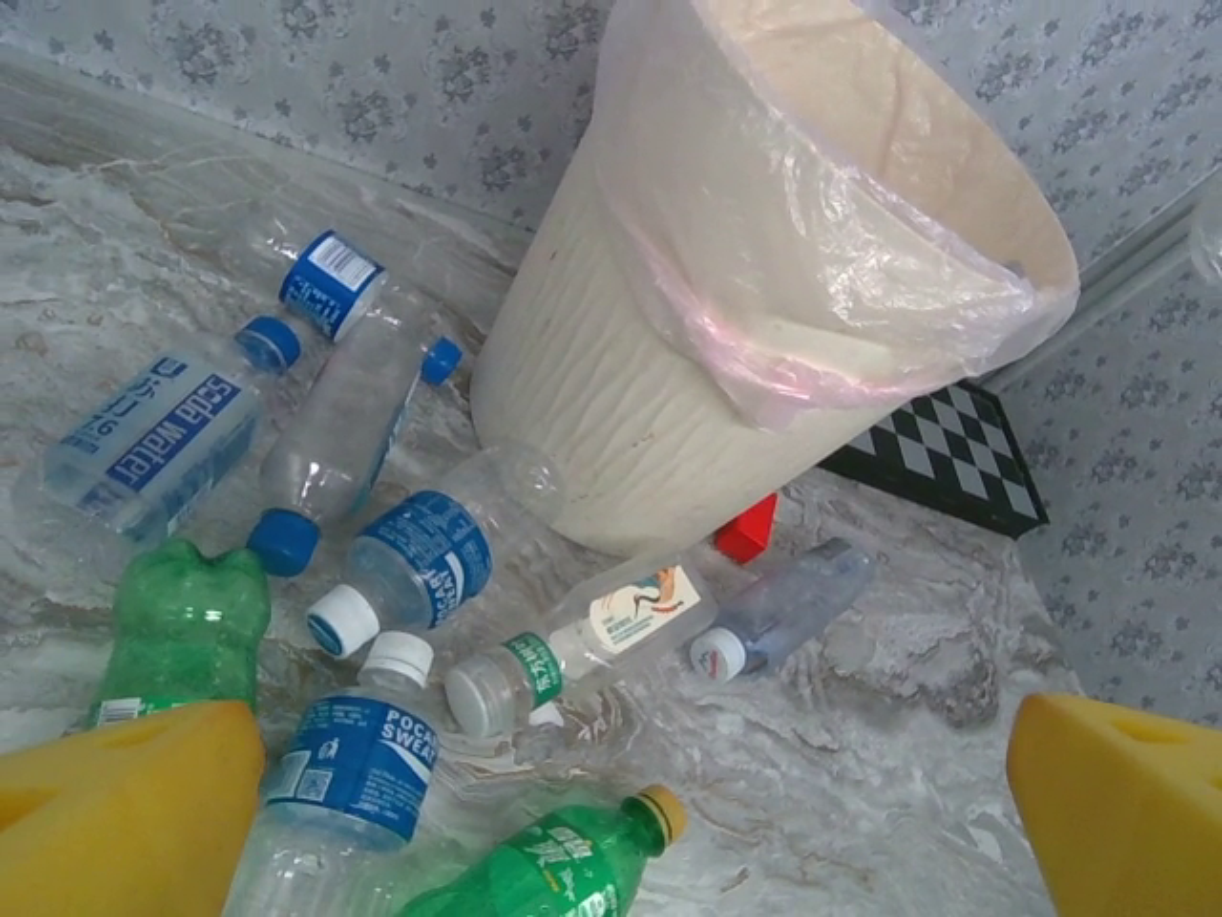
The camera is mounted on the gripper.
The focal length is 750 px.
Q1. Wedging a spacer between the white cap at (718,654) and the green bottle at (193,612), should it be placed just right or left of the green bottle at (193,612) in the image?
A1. Right.

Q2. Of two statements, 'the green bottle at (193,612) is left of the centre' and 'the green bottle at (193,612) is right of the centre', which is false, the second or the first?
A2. The second.

